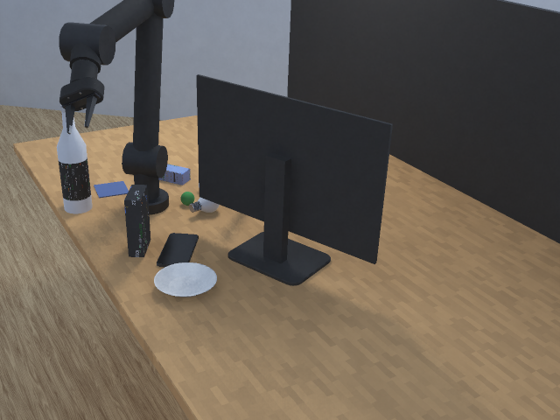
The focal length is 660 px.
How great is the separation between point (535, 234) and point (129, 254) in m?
1.089

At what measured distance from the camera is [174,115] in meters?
4.828

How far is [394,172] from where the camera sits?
85.52 inches

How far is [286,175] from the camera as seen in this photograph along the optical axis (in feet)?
4.997

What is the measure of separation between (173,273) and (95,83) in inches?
18.37

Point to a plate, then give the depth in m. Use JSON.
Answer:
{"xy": [185, 279], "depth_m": 1.557}

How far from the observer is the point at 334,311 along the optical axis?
1.469m

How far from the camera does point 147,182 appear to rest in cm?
182.6

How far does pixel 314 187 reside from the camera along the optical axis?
151.0 centimetres

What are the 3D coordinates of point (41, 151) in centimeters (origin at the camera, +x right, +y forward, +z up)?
(-80.0, 222.8, 19.5)

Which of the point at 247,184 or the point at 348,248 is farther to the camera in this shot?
the point at 247,184

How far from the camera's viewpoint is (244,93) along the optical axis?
1.538m

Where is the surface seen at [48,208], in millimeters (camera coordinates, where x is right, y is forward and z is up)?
(-1237, 3552, 7)

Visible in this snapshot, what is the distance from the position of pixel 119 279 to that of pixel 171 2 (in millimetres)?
741

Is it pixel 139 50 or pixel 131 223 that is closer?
pixel 131 223

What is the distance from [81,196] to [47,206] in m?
1.882

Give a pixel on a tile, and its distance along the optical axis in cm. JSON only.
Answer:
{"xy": [111, 189], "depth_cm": 198.0}

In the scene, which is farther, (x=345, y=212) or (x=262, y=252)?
(x=262, y=252)

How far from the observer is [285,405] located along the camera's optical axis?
3.955 ft
